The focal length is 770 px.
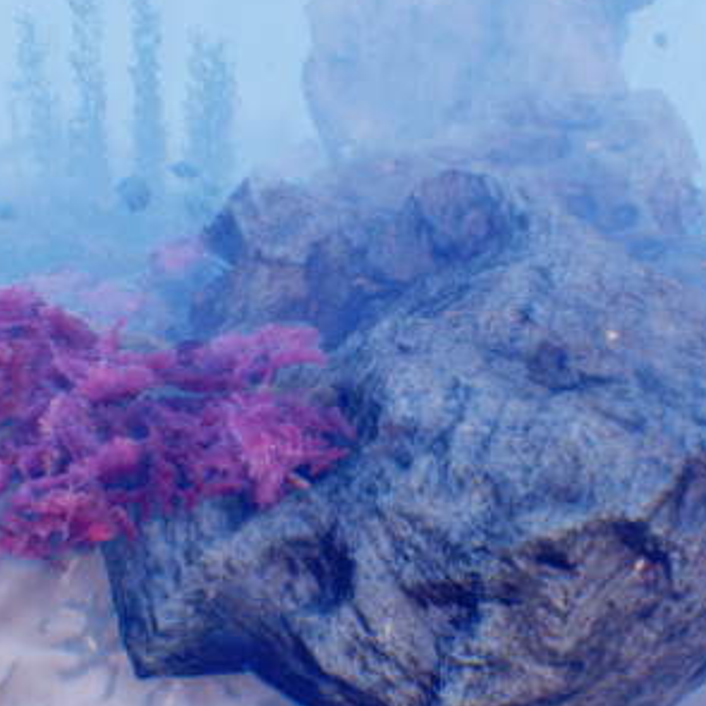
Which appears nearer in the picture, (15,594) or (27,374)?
(15,594)

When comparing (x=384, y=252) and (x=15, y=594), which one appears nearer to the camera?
(x=15, y=594)

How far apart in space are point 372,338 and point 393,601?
242cm

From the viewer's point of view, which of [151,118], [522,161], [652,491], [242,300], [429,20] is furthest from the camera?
[151,118]

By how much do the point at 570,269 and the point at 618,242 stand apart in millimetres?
5549

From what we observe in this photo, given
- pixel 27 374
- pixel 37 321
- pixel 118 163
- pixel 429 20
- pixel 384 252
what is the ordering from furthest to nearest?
1. pixel 118 163
2. pixel 429 20
3. pixel 384 252
4. pixel 37 321
5. pixel 27 374

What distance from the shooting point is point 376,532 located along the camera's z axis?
17.0 ft

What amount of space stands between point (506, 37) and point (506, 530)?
62.9 ft

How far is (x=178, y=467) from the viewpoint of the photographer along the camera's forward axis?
6.09m

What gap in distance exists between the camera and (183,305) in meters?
13.4

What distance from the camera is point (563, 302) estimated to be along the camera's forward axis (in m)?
7.07

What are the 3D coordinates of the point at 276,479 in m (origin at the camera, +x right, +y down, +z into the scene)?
(-0.55, 0.92, 5.79)

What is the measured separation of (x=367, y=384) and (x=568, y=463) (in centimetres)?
180

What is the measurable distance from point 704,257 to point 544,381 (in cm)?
486

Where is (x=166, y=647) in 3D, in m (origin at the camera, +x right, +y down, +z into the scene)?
(-1.28, 2.03, 5.54)

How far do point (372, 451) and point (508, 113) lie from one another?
38.8 feet

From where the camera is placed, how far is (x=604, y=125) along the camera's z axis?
47.3 feet

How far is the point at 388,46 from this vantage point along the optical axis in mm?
22646

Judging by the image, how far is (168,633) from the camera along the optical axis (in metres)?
5.52

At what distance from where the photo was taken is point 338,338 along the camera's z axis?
23.7ft

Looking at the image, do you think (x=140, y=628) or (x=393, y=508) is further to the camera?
(x=140, y=628)

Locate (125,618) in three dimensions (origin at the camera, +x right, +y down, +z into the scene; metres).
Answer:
(-1.61, 1.88, 5.69)

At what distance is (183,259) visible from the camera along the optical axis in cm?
1435
